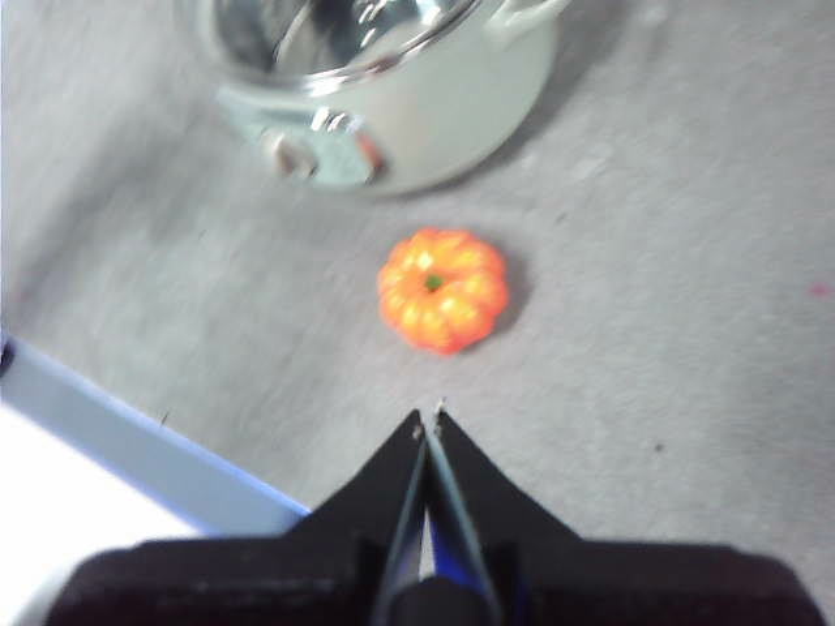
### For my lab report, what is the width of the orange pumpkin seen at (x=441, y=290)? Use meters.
approximately 0.080 meters

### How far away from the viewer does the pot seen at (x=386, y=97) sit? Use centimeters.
approximately 33.4 centimeters

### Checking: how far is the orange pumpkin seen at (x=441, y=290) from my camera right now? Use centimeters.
approximately 36.2 centimeters

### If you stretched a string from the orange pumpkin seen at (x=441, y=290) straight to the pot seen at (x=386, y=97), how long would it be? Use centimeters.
approximately 11.7 centimeters

